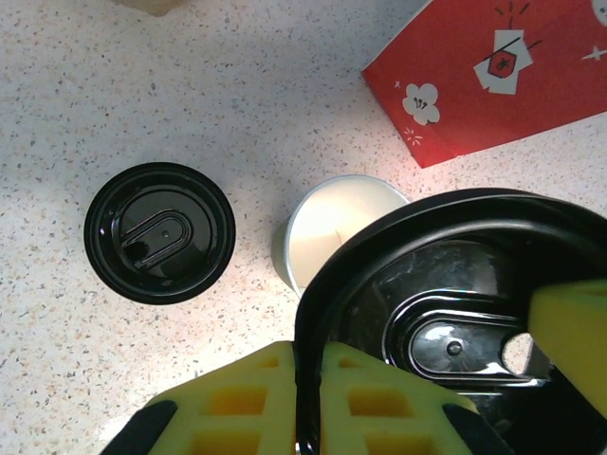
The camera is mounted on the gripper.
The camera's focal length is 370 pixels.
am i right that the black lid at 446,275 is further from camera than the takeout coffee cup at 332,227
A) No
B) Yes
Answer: A
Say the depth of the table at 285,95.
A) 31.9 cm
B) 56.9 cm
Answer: A
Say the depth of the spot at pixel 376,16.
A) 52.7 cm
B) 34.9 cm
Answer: B
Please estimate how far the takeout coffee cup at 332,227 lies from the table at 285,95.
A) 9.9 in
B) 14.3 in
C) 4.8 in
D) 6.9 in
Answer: C
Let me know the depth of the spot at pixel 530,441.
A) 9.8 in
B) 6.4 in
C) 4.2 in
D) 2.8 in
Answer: C
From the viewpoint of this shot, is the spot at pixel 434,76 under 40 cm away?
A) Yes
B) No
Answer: A
